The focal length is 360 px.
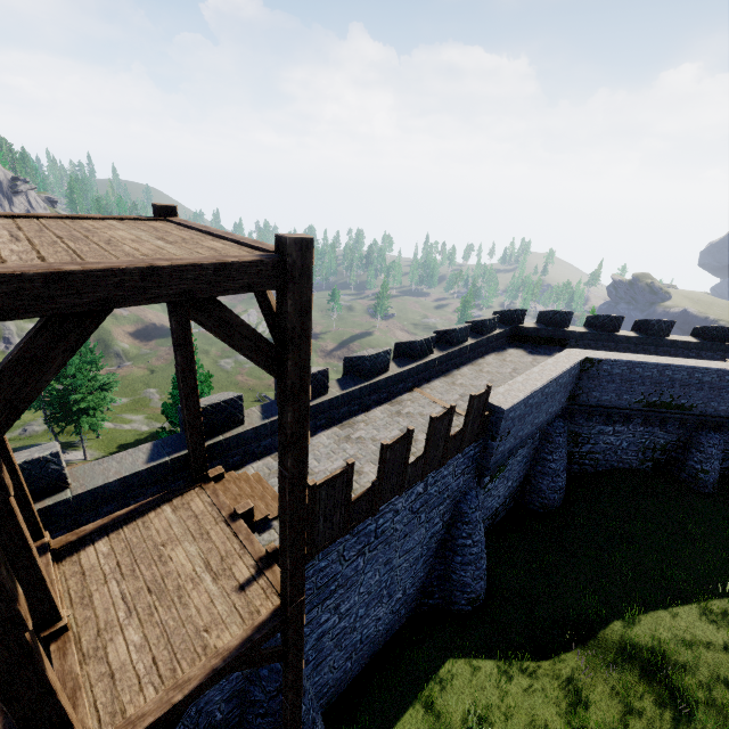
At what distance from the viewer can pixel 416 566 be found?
13.2 m

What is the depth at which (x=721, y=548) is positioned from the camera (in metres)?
16.4

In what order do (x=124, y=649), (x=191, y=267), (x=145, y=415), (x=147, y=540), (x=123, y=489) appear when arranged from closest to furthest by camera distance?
1. (x=191, y=267)
2. (x=124, y=649)
3. (x=147, y=540)
4. (x=123, y=489)
5. (x=145, y=415)

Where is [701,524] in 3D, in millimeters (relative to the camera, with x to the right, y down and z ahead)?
(16276, 7738, 17625)

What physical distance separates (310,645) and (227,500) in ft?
16.2

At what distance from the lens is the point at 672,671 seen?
12117 millimetres

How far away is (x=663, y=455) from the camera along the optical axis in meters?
20.5

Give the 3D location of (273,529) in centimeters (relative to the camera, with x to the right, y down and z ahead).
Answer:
(-210, 382, 845)

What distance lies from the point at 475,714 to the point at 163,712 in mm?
11217

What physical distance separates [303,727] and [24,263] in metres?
11.6

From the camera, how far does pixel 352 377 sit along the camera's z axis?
13.4 metres

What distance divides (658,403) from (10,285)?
2378 cm

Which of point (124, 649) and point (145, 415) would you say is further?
point (145, 415)

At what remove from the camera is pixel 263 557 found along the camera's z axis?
6988 millimetres

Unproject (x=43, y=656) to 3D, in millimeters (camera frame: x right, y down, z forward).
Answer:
(-3100, 2824, 3523)

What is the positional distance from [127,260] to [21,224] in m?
2.86

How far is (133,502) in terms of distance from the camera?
8.52m

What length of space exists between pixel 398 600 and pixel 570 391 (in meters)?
12.4

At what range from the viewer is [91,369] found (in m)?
40.4

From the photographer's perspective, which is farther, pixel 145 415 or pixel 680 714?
pixel 145 415

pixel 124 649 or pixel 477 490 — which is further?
pixel 477 490

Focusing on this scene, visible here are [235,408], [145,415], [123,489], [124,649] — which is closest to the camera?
[124,649]

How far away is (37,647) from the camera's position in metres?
3.37
